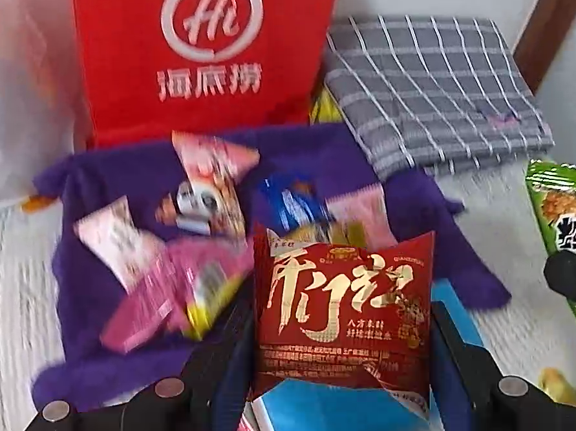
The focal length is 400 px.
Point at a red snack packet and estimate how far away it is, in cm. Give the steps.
Location: (344, 311)
Endpoints: (256, 319), (428, 322)
Size in the image = sqrt((428 - 256)^2 + (322 - 319)^2) = 172 px
Actual size: about 4.7 cm
Depth = focal length * actual size / size in the image = 400 * 4.7 / 172 = 10.9 cm
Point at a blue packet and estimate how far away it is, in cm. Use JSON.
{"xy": [334, 427], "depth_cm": 19.7}
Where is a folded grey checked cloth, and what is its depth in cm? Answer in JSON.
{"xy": [437, 90], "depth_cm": 48.2}
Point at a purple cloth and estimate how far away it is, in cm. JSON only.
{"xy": [101, 278], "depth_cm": 26.5}
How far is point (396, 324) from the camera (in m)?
0.10
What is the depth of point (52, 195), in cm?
31.4
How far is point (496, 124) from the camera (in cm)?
48.6
